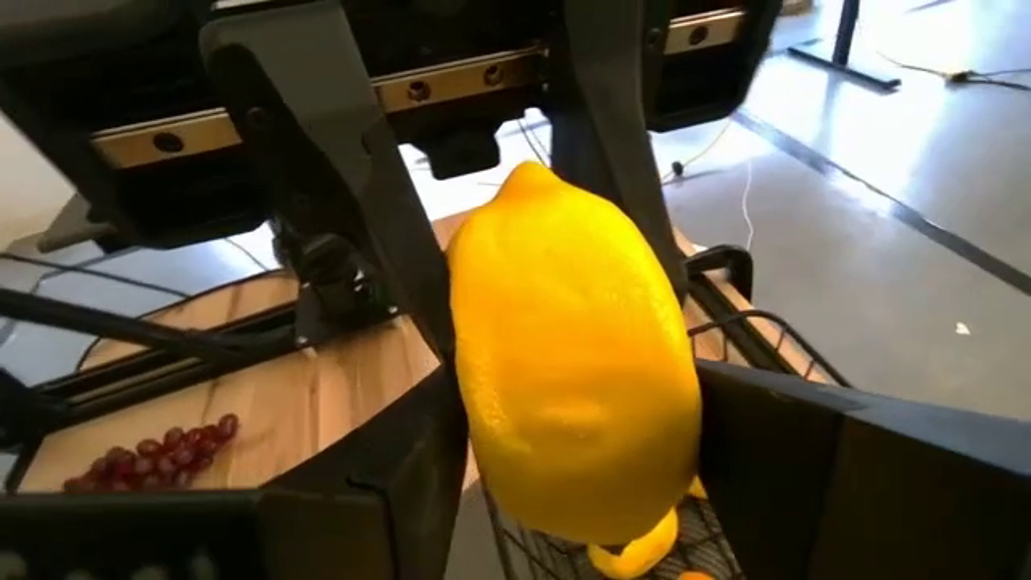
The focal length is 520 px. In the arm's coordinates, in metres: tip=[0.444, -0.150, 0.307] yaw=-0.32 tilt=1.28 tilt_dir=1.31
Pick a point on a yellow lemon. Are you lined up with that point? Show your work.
Yellow lemon: pixel (646, 553)
Where the gripper would land, going straight down: (577, 379)
Offset right in the image ≈ 0.019 m
Offset up in the image ≈ 0.085 m (measured parallel to the ground, though from here the point appears below the landing spot)
Image right, in the arm's axes = (cos(yaw), sin(yaw)) = (cos(-0.32), sin(-0.32)) = (0.949, -0.315)
Image up, in the arm's axes = (-sin(yaw), cos(yaw)) = (0.315, 0.949)
Move = offset right × image right + offset up × image up = 0.019 × (0.949, -0.315) + 0.085 × (0.315, 0.949) = (0.045, 0.075) m
New position = tip + move = (0.444, -0.150) + (0.045, 0.075) = (0.489, -0.075) m
Length of the move = √(0.045² + 0.075²) = 0.087 m
Lined up (within 0.02 m)? 0.087 ≥ 0.02, so no
